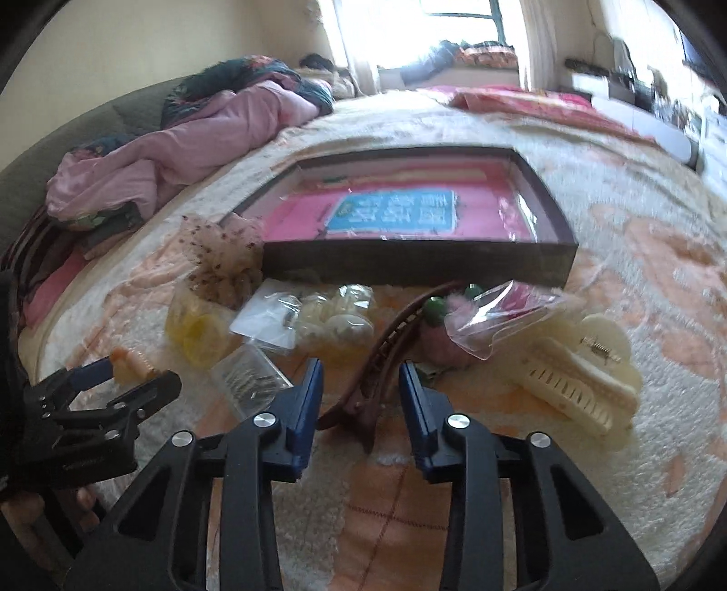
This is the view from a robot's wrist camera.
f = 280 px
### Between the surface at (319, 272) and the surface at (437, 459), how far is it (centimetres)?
15.0 centimetres

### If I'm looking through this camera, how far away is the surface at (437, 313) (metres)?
0.119 metres

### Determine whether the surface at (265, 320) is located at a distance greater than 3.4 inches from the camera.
yes

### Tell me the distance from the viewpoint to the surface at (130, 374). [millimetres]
160 millimetres

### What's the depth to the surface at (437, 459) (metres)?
0.064 metres

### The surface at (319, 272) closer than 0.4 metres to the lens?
yes

